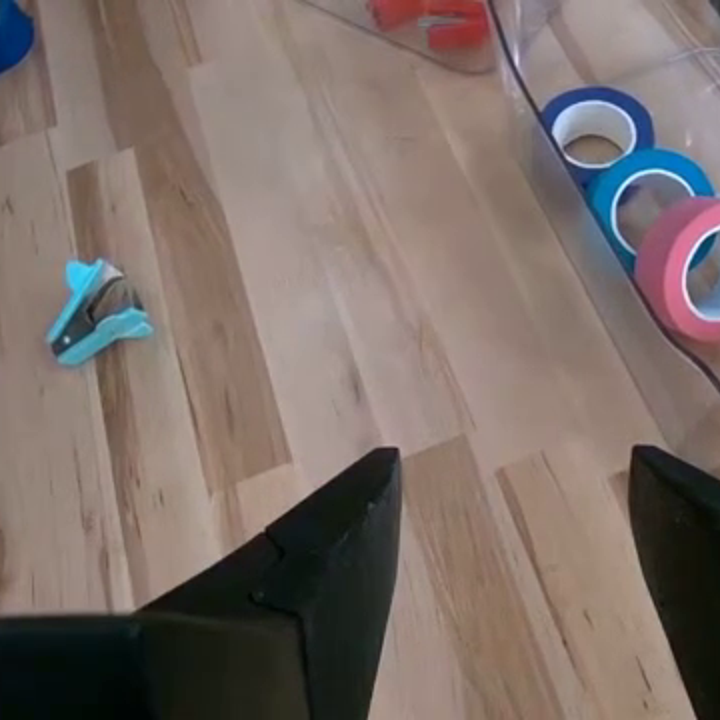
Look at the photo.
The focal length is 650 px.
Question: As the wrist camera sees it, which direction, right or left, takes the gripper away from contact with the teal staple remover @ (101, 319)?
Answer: right

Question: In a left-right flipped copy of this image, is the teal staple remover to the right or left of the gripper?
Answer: right

